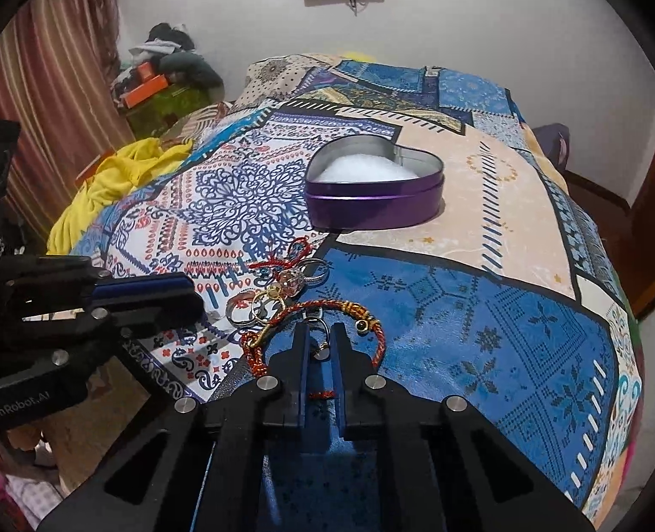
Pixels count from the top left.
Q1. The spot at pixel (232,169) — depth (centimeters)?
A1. 23.0

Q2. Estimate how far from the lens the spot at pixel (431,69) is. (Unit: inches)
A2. 23.1

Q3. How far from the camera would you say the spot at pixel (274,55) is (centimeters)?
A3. 115.4

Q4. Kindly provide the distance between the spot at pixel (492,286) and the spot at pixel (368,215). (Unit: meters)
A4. 0.086

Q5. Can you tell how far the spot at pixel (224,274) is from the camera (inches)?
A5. 6.2

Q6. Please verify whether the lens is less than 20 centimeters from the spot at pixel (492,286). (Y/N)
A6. Y

